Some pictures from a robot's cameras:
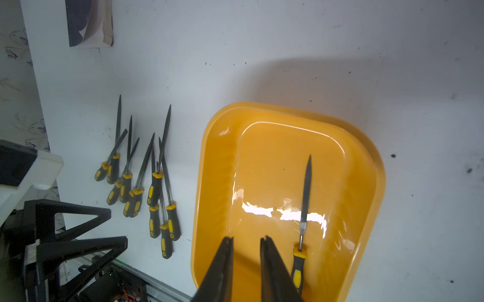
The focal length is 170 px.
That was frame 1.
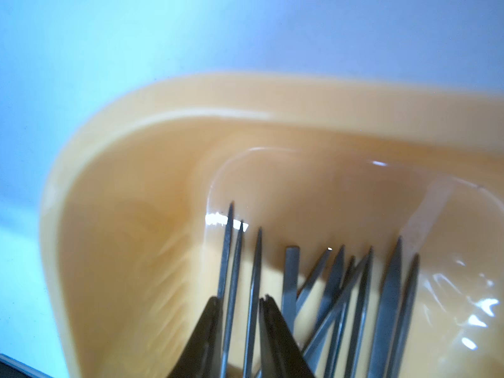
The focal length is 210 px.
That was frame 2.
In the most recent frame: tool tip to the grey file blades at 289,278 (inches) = 1.2
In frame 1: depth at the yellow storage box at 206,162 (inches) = 7.7
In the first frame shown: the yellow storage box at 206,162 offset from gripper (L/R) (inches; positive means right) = -1.7
